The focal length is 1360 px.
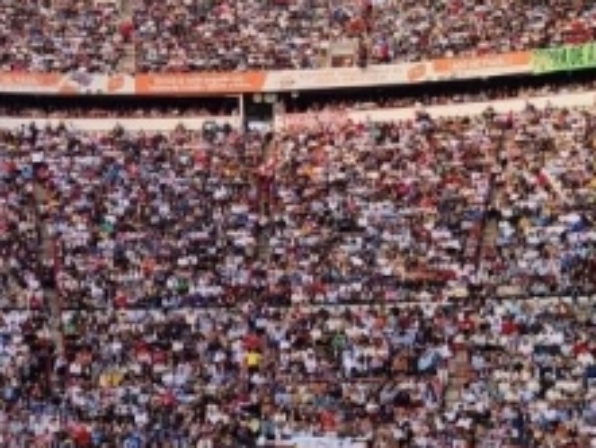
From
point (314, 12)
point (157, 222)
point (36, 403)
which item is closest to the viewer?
point (36, 403)

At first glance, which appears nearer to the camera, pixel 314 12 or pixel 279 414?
pixel 279 414

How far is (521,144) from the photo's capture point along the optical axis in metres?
49.4

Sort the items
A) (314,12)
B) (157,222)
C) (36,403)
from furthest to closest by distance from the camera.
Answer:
(314,12), (157,222), (36,403)

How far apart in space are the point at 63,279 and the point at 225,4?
62.1ft

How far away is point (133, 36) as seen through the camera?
56784 mm

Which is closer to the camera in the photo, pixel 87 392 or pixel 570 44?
pixel 87 392

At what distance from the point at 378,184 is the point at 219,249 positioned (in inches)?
253

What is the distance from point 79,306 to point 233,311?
197 inches

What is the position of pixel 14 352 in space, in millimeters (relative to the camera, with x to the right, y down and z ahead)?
(-8728, 3969, 41425)

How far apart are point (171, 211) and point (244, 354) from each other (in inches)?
326

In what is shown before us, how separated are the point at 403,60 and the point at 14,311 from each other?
19096 millimetres

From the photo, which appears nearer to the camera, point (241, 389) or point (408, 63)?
point (241, 389)

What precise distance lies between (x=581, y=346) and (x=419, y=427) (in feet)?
17.3

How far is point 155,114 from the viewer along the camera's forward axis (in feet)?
180

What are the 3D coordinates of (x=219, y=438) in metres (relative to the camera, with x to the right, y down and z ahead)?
(-2.29, 6.20, 39.58)

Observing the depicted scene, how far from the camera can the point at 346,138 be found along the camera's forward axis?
52.3 meters

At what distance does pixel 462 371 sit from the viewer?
40870 millimetres

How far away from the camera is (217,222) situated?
4817 centimetres

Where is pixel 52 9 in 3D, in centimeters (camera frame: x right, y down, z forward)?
(-1066, -934, 5822)

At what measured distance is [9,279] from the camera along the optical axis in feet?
145

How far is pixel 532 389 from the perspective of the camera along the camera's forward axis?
39.3 meters

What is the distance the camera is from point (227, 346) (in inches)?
1679
